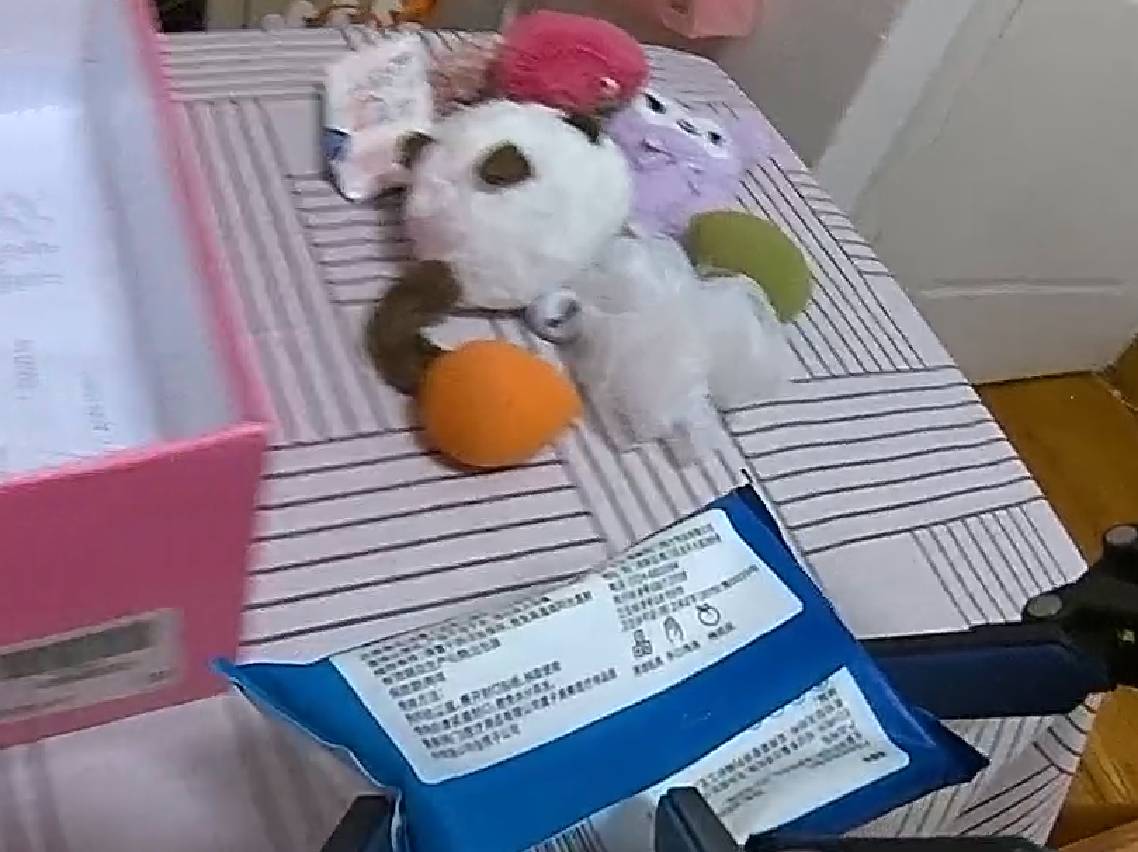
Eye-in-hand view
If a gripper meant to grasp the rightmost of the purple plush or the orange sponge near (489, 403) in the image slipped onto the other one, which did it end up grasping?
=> the orange sponge
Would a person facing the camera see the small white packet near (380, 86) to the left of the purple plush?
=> no
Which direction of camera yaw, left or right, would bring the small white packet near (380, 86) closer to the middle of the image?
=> left
